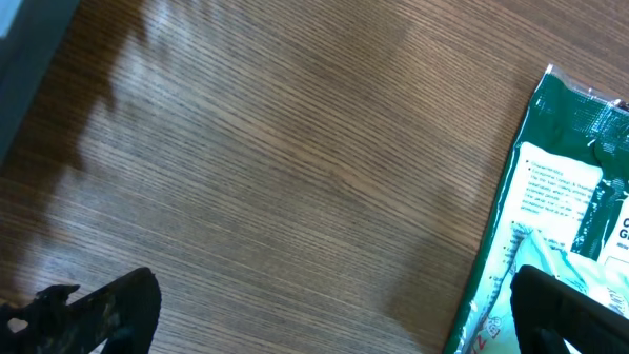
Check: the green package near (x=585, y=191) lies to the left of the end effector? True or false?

false

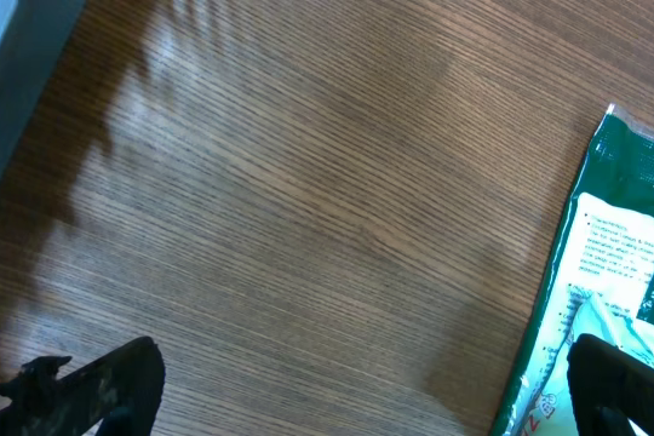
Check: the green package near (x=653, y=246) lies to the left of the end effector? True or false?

false

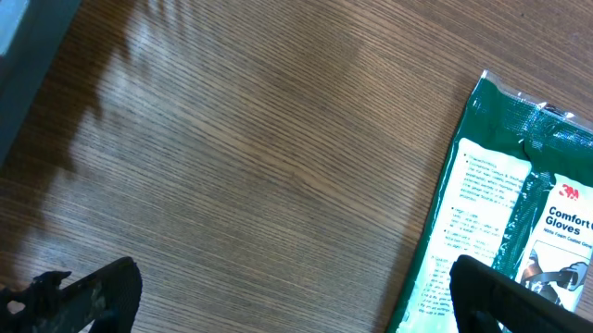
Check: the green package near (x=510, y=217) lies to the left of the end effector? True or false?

false

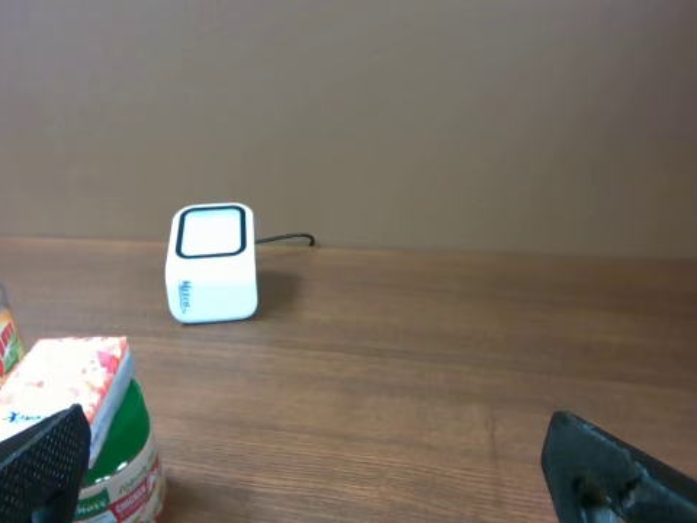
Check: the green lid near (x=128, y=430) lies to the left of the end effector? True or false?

true

